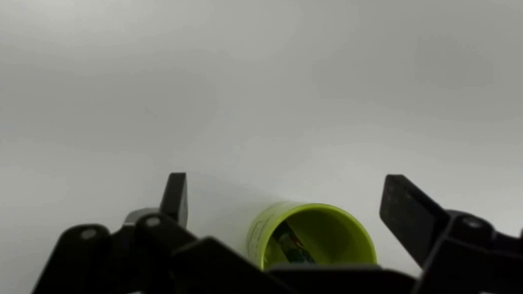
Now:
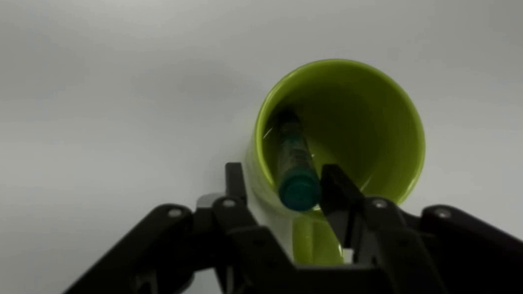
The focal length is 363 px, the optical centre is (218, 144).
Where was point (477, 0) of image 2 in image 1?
[403, 87]
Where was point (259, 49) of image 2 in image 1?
[242, 157]
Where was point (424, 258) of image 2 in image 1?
on the gripper
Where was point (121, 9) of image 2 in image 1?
[122, 140]
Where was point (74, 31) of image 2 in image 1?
[86, 167]
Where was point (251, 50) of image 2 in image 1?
[235, 159]
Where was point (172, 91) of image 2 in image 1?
hidden
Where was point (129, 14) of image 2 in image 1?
[130, 144]
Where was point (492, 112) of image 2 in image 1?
[425, 178]
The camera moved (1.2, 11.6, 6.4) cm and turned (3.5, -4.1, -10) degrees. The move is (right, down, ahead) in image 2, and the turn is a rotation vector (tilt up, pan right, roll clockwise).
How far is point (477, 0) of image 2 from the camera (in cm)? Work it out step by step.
In image 1: (403, 87)
Lens distortion: small
With the camera's turn undone = (403, 87) rotated by (-3.5, 4.1, 10) degrees = (441, 144)
Disparity in y = 144 - 0 = 144 px
Pixels from centre = 144 - 144 = 0 px
Depth = (focal length · move down - pixels from centre · move ahead) / disparity = (363 · 11.6 - 0 · 6.4) / 144 = (4210.8 - 0) / 144 = 4210.8 / 144 = 29.2 cm
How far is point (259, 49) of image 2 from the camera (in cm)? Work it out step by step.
In image 1: (242, 157)
Lens distortion: small
With the camera's turn undone = (242, 157) rotated by (-3.5, 4.1, 10) degrees = (264, 186)
Disparity in y = 186 - 49 = 137 px
Pixels from centre = 186 - 144 = 42 px
Depth = (focal length · move down - pixels from centre · move ahead) / disparity = (363 · 11.6 - 42 · 6.4) / 137 = (4210.8 - 268.8) / 137 = 3942 / 137 = 28.8 cm
